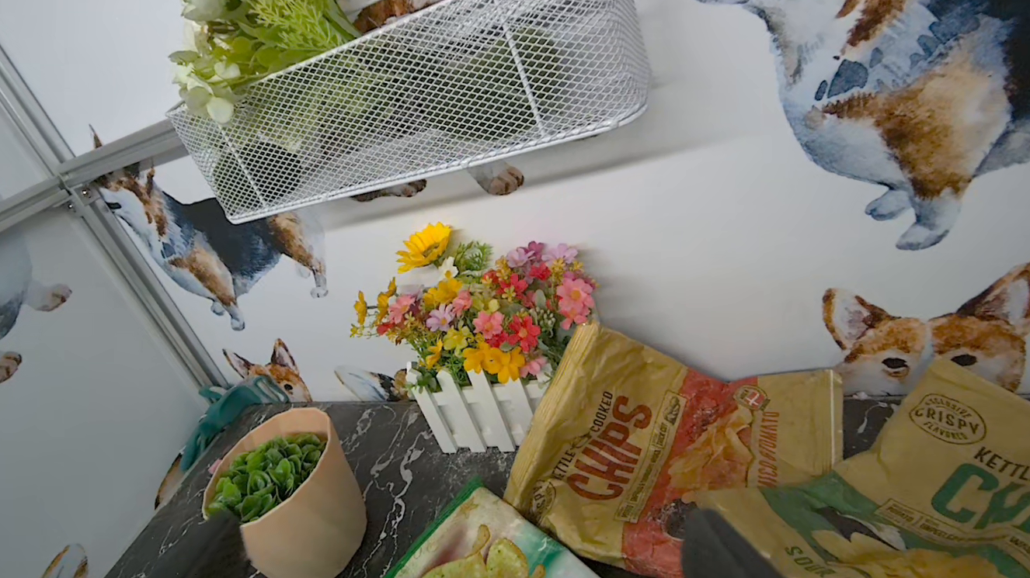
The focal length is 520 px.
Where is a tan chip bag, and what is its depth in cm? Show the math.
Position in the image: (645, 434)
Opposite edges: (652, 576), (694, 371)
Size in pixels = sqrt((694 - 652)^2 + (576 - 371)^2) = 209 px
Physical size: about 18.8 cm
Distance from the camera = focal length * physical size / size in pixels = 520 * 18.8 / 209 = 46.8 cm
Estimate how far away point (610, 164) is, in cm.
49.6
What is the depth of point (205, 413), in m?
0.872
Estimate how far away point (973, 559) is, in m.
0.320
